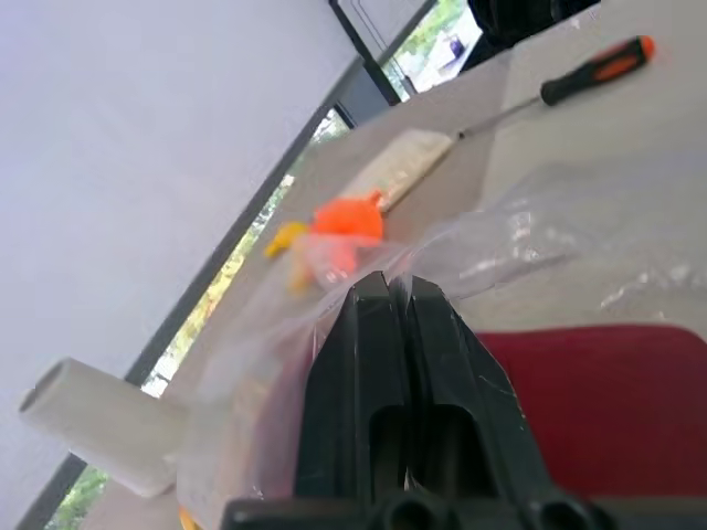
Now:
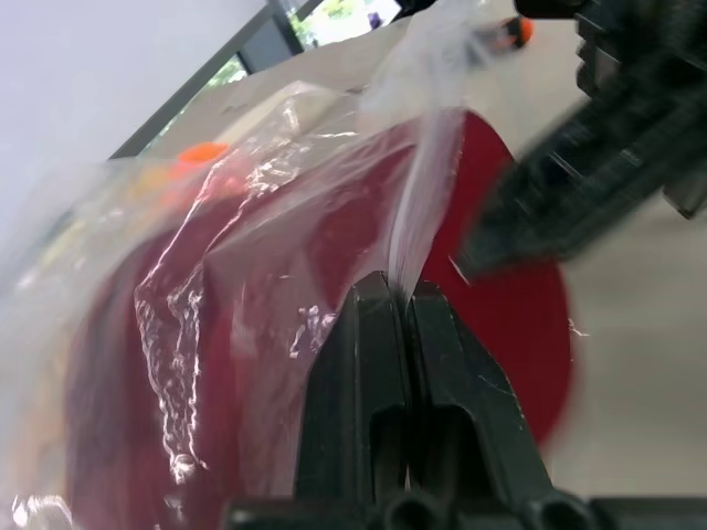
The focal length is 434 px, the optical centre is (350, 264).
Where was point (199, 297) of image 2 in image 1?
hidden
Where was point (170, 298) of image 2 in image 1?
hidden
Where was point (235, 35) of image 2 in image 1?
[333, 91]
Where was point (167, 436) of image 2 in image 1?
hidden
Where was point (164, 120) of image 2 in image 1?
[279, 178]
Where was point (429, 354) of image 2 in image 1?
on the gripper
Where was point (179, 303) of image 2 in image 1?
hidden
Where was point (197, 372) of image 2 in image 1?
hidden
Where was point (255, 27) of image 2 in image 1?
[349, 79]
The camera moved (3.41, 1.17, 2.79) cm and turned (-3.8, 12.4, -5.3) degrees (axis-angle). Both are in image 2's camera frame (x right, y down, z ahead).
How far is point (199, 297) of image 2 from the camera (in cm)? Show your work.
Same point in image 1: hidden, so can't triangulate
Depth by eye ≈ 14.4 cm
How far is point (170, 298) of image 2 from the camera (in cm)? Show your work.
Same point in image 1: hidden, so can't triangulate
Depth by eye ≈ 14.8 cm
